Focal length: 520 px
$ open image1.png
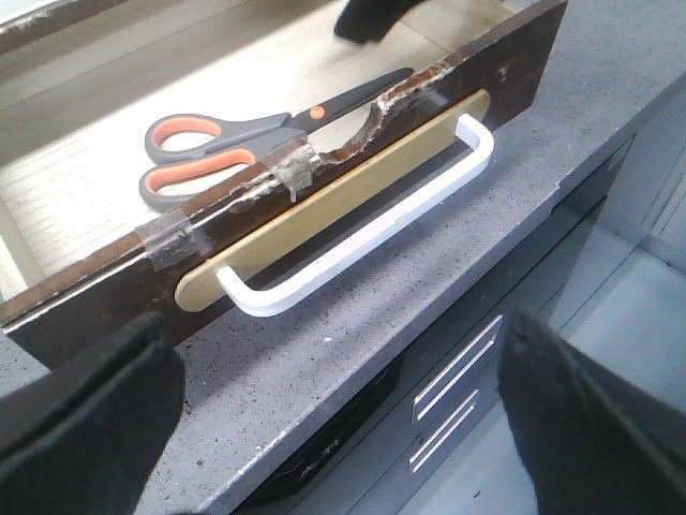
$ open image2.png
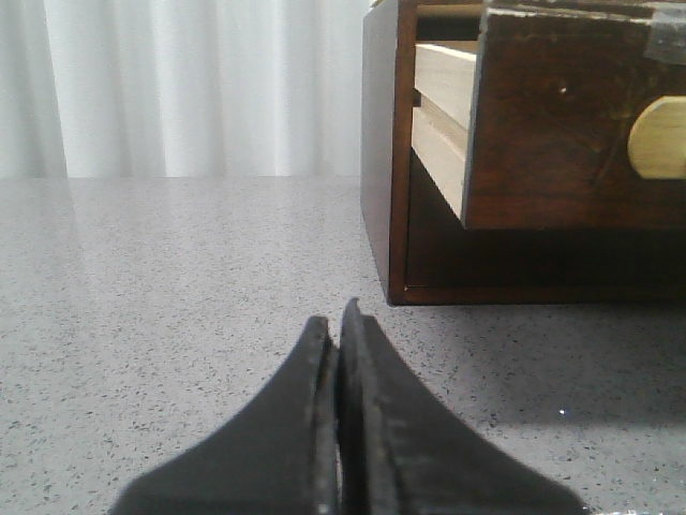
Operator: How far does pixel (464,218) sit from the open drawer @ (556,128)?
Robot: 1.8 inches
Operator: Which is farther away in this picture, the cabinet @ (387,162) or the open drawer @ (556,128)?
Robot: the cabinet
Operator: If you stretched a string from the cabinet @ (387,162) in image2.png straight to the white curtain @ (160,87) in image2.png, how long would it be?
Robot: 19.7 inches
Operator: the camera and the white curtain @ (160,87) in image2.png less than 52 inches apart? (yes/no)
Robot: yes
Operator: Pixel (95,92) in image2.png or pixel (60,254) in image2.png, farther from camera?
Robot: pixel (95,92) in image2.png
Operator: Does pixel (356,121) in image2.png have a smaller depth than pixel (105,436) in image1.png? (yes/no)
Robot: no
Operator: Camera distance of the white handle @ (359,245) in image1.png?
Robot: 9.8 inches
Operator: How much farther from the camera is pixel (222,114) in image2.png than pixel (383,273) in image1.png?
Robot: 14.1 inches
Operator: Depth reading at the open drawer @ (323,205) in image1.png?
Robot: 10.1 inches
